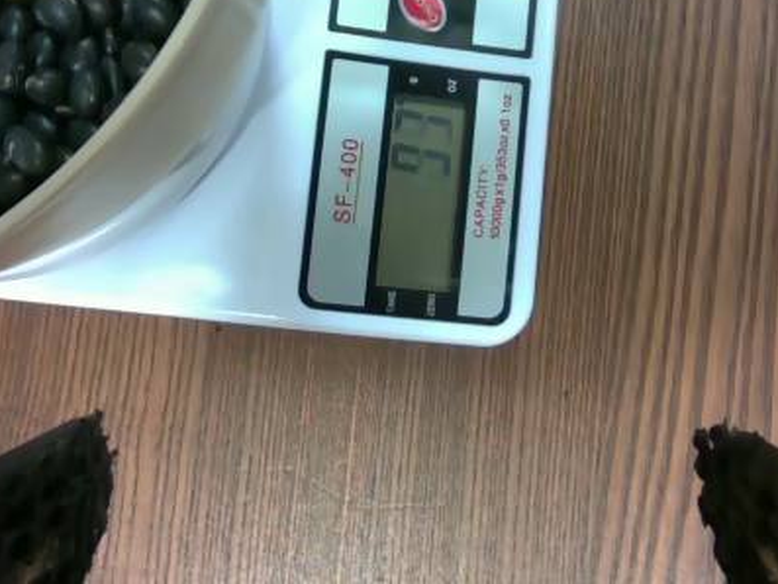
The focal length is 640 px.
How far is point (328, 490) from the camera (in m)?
0.180
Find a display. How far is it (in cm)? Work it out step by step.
Position in the image: (424, 183)
Edges: (413, 289), (430, 96)
Span in pixels = √((430 - 413)² + (289 - 96)²) = 194 px
Real span ≈ 5.1 cm
Depth = focal length · real span / span in pixels = 640 · 5.1 / 194 = 16.8 cm
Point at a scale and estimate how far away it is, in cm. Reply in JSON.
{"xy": [232, 279], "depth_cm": 16.2}
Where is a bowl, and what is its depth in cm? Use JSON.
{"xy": [167, 95], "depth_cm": 9.0}
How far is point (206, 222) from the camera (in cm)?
16.2
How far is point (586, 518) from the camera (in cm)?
17.9
